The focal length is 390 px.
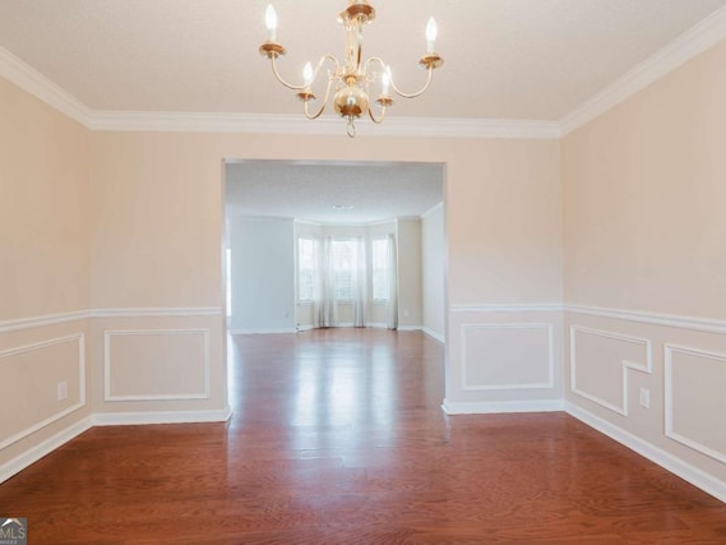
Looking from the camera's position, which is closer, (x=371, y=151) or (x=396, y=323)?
(x=371, y=151)

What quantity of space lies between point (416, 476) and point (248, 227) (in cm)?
727

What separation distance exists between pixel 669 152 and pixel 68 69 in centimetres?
389

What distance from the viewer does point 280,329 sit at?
29.0ft

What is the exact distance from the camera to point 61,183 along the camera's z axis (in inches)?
114

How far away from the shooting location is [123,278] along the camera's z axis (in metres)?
3.25

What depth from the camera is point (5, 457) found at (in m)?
2.37

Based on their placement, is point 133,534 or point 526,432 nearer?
point 133,534

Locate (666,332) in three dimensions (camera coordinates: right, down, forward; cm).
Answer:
(192, 38, 255)

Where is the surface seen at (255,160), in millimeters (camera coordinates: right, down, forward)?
(-937, -979, 3409)

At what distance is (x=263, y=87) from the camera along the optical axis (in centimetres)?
281

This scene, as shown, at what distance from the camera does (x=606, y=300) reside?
3081 mm

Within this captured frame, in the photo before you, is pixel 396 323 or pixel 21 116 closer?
pixel 21 116

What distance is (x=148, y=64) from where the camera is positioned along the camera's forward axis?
2.49m

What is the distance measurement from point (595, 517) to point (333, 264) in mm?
7992

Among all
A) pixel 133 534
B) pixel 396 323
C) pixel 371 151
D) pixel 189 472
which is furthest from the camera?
pixel 396 323

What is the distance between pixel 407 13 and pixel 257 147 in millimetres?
1766

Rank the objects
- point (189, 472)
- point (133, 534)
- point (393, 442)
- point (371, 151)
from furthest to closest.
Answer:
point (371, 151) > point (393, 442) > point (189, 472) > point (133, 534)

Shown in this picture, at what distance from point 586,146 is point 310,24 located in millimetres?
2418

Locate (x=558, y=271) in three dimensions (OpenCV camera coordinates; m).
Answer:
(1.77, -0.01, 3.62)

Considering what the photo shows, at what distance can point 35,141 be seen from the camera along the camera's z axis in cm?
264

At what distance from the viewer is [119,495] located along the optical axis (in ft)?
7.24

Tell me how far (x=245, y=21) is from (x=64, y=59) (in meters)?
1.29
